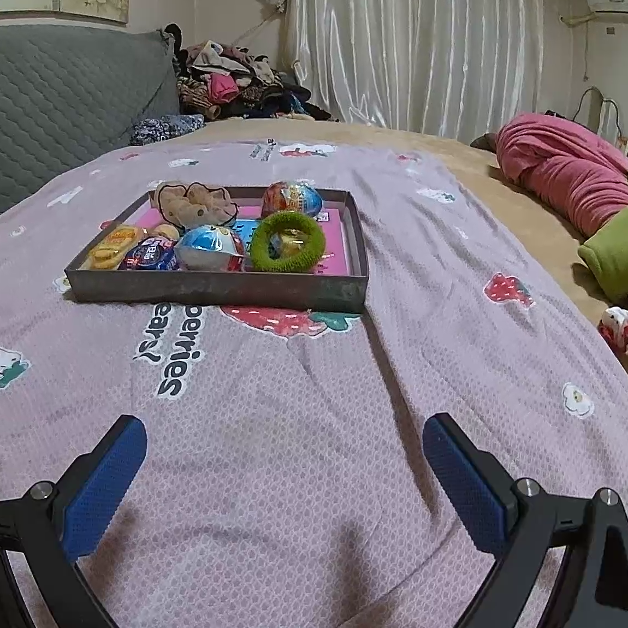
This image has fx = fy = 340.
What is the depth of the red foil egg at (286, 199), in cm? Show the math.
Real span ~ 7.5 cm
Edge pixels: (263, 200), (322, 198)
Span in pixels = sqrt((322 - 263)**2 + (200 - 198)**2) = 59 px
Distance from the camera = focal length * real span / span in pixels = 340 * 7.5 / 59 = 43.2 cm
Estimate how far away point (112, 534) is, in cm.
12.7
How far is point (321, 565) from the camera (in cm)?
12.5
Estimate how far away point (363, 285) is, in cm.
28.2
